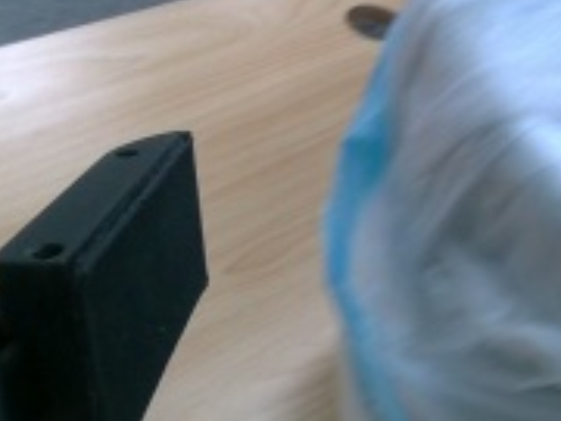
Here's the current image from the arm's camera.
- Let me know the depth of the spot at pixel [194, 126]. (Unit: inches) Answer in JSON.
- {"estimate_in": 16.1}
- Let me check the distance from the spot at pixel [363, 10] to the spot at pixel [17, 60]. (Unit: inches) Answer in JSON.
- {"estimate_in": 9.6}
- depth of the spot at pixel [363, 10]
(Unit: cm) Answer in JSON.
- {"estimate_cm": 52.0}
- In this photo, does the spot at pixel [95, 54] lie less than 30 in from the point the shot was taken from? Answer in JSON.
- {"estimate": true}
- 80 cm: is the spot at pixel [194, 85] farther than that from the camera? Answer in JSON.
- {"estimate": false}
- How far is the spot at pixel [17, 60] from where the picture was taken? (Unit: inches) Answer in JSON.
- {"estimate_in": 16.9}
